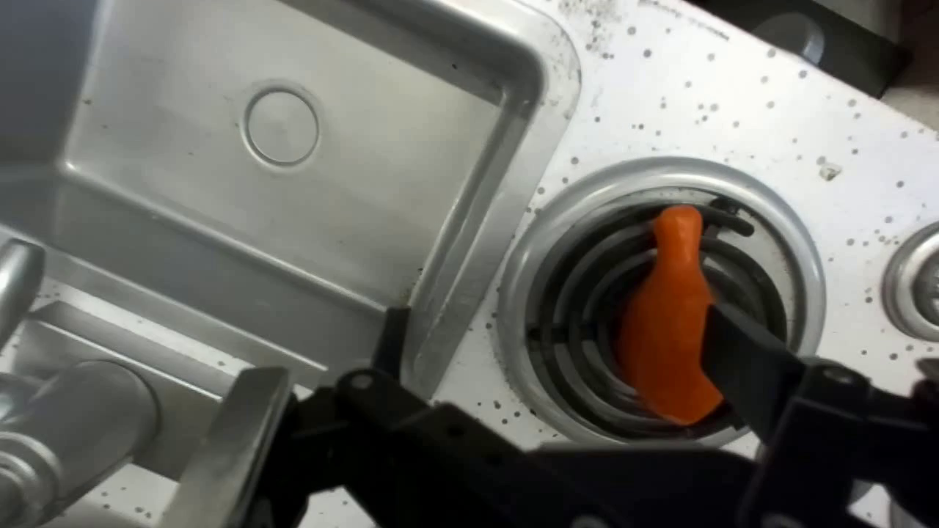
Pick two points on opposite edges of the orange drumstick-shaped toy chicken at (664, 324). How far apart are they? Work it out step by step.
True size ≈ 7.8 cm
Edge pixels: (655, 221), (674, 421)
Size in pixels = sqrt((674 - 655)^2 + (421 - 221)^2) = 201 px
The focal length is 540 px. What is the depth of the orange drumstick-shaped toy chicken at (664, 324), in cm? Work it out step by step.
Distance = focal length * true size / size in pixels = 540 * 7.8 / 201 = 21.0 cm
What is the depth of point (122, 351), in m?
0.234
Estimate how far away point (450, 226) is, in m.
0.288
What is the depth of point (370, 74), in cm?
27.5
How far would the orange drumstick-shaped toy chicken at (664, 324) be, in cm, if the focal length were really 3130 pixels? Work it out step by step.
Distance = focal length * true size / size in pixels = 3130 * 7.8 / 201 = 121.5 cm
